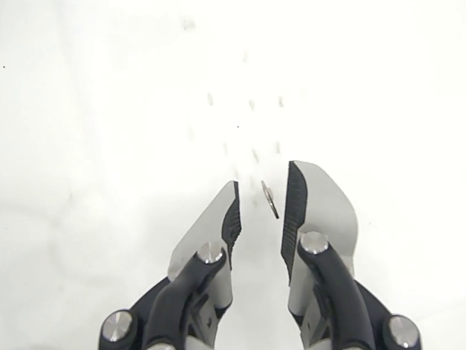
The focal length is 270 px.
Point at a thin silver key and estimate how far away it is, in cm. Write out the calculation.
Pixel: (268, 198)
Edges: (262, 180), (278, 219)
Apparent span = sqrt((278 - 262)**2 + (219 - 180)**2) = 42 px
Physical span ~ 2.3 cm
Distance = focal length * physical span / apparent span = 270 * 2.3 / 42 = 14.8 cm
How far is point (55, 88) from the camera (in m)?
0.164
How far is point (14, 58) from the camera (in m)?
0.168
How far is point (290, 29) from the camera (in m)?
0.158
